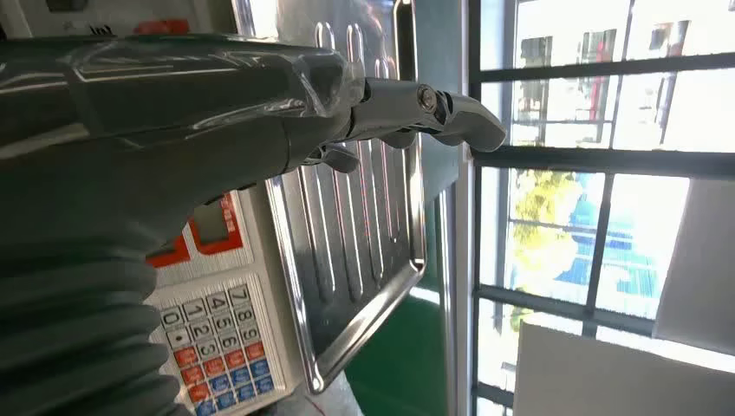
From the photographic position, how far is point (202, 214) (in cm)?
21.5

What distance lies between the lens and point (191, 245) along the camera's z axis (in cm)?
21.7
